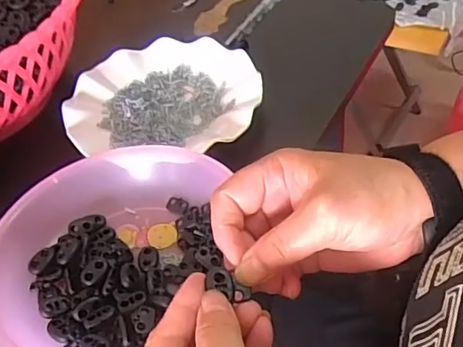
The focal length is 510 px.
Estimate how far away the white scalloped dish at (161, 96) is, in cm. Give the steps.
Edges: (61, 104), (262, 96)
True span ~ 19.7 cm
Apparent span = sqrt((262 - 61)**2 + (104 - 96)**2) = 201 px
Distance from the camera = focal length * true span / apparent span = 510 * 19.7 / 201 = 50.0 cm
